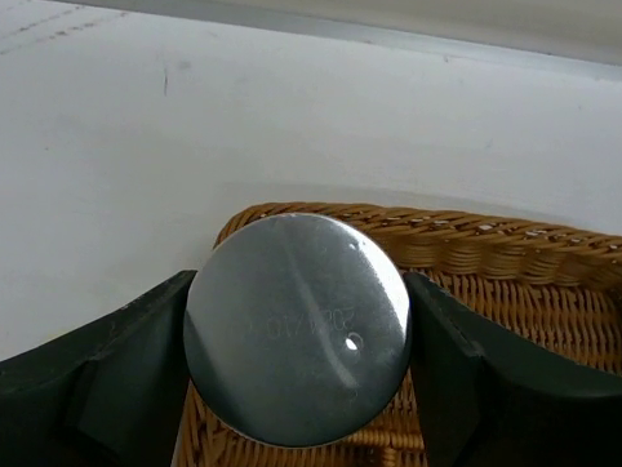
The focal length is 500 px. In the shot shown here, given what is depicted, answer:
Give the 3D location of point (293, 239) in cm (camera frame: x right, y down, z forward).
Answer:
(-0.4, 0.1, 12.8)

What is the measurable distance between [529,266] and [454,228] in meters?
0.065

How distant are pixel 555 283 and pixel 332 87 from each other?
0.220 metres

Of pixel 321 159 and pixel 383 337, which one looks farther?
pixel 321 159

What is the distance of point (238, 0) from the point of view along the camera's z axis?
0.425 metres

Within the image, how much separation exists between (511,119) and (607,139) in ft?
0.264

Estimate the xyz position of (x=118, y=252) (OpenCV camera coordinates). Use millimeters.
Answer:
(-131, 13, 343)

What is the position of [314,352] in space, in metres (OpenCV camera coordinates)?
(0.001, 0.028, 0.118)

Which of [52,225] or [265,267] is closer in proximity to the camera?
[265,267]

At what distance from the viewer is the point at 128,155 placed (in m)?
0.367

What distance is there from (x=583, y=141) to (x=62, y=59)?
41.8 cm

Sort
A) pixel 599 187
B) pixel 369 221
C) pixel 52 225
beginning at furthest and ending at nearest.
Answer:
pixel 599 187 > pixel 52 225 > pixel 369 221

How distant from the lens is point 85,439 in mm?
77

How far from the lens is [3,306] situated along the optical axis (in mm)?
326

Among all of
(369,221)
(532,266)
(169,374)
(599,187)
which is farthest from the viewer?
(599,187)

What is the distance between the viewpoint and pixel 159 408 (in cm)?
11.0

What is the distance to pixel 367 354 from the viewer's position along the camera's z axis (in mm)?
117

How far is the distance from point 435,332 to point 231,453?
0.230 meters

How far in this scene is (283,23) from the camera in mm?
416

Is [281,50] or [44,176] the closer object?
[44,176]

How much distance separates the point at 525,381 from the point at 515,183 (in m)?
0.344

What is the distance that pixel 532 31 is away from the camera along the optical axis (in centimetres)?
41.9

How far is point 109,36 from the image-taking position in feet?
1.312
